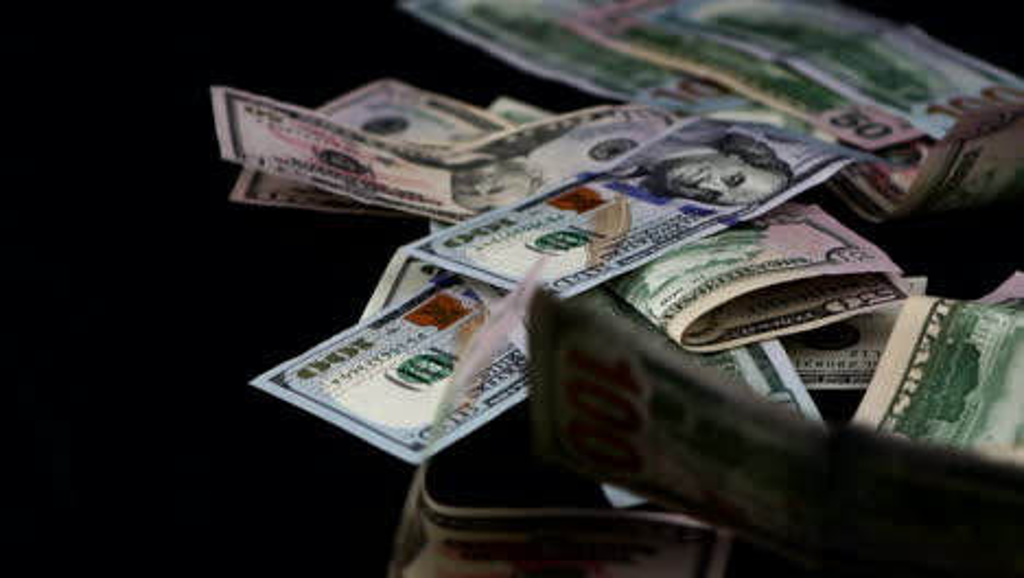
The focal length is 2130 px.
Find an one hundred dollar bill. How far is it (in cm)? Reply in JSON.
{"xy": [640, 206], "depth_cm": 58.6}
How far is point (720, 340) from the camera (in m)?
0.53
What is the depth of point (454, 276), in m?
0.56
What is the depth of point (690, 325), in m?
0.54
